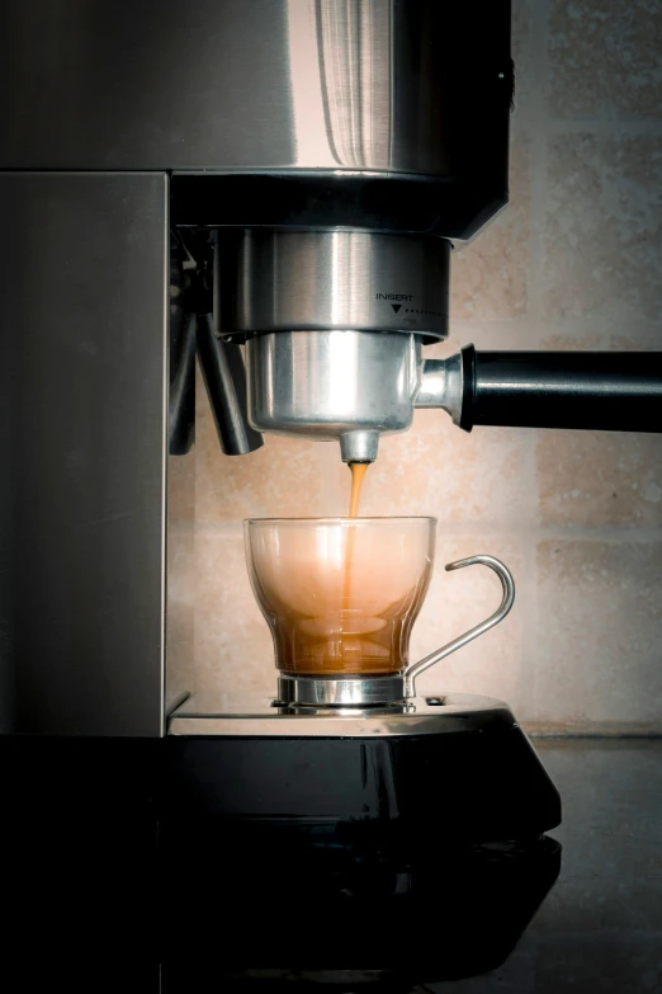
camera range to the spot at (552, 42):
793 mm
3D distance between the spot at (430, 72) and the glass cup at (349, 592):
183 mm
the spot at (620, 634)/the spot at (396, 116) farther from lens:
the spot at (620, 634)
